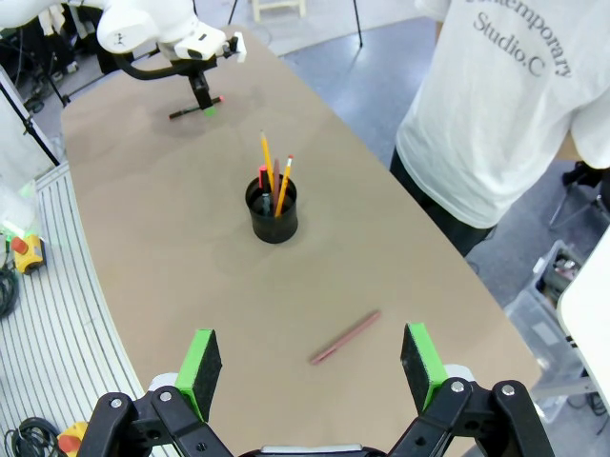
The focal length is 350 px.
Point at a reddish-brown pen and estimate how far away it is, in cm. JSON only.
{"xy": [344, 338], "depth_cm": 53.3}
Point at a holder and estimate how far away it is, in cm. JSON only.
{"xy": [273, 210], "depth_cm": 58.6}
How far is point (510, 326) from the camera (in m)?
0.540
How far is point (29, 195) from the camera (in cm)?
80.0
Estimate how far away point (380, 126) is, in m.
1.962
